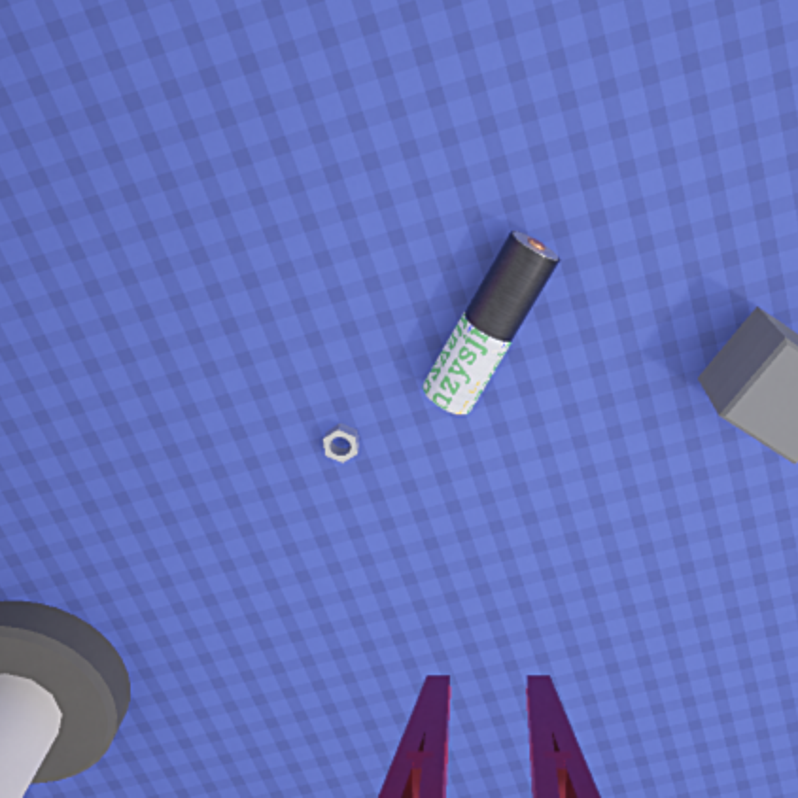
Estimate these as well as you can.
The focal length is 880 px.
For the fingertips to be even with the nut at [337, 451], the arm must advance 19.7 centimeters.
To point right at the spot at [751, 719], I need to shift 12.6 centimeters right and 19.0 centimeters down.
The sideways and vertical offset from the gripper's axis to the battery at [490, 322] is 0.2 centimeters right and 1.5 centimeters up.
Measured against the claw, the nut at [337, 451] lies left.
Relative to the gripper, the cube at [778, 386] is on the right.
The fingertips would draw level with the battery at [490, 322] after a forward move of 17.5 centimeters.
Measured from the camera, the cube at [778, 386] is 31.2 centimeters away.
